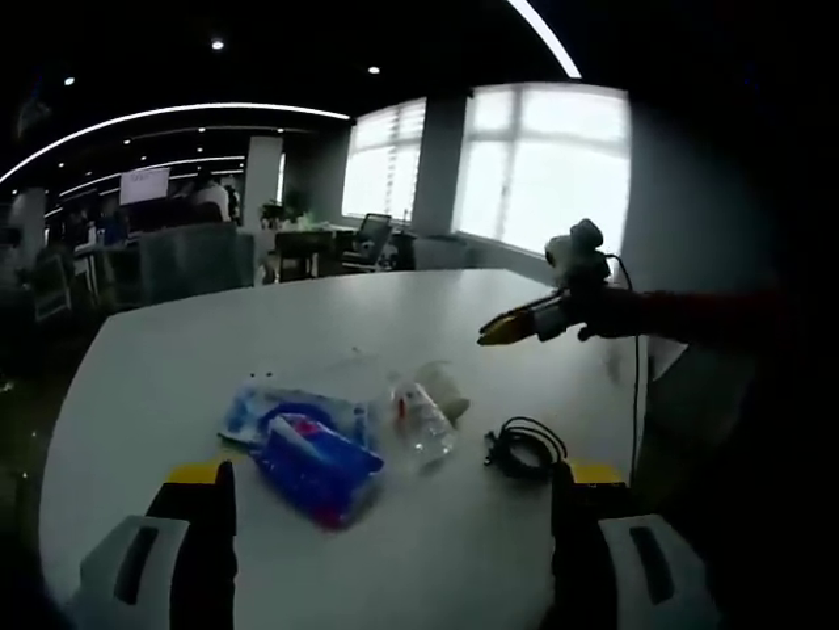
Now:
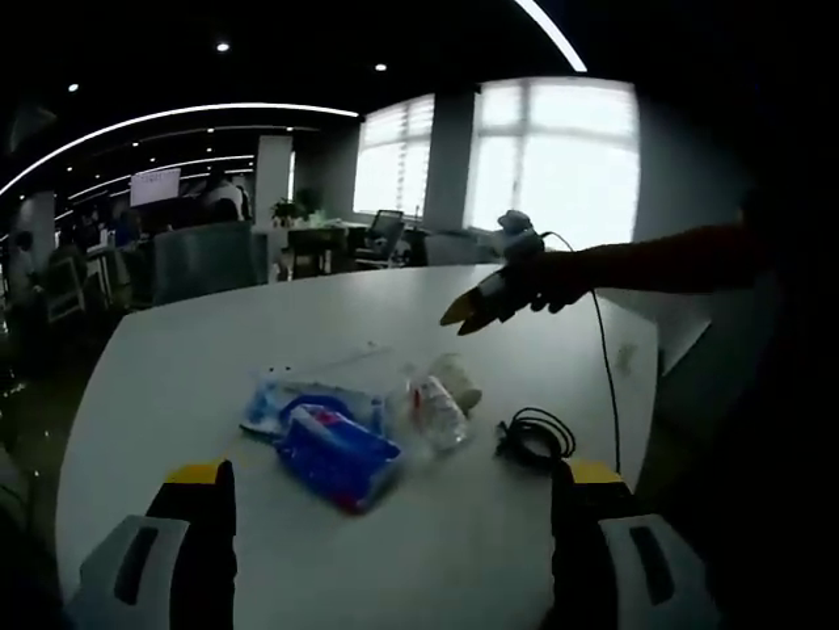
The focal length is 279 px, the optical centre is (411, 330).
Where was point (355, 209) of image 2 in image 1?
[344, 212]
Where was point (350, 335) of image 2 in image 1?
[334, 340]
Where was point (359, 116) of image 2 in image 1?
[350, 119]
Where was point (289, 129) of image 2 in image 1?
[279, 130]
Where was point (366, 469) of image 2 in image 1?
[348, 482]
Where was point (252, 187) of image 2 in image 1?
[241, 188]
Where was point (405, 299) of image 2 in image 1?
[391, 304]
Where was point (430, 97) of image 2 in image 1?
[422, 101]
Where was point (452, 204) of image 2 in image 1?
[441, 208]
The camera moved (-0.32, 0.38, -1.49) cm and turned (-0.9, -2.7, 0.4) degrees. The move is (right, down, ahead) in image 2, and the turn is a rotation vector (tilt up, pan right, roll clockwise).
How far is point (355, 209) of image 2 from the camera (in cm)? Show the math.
Same point in image 1: (344, 212)
Lens distortion: too large to triangulate
Depth by eye ≈ 415.9 cm
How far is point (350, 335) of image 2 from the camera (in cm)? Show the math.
Same point in image 1: (334, 340)
Lens distortion: small
Without the rotation = (334, 340) rotated by (0.9, 2.7, -0.4) degrees = (348, 336)
Disparity in x = 348 - 350 = -2 px, too small to triangulate
Depth by eye ≈ 60.7 cm
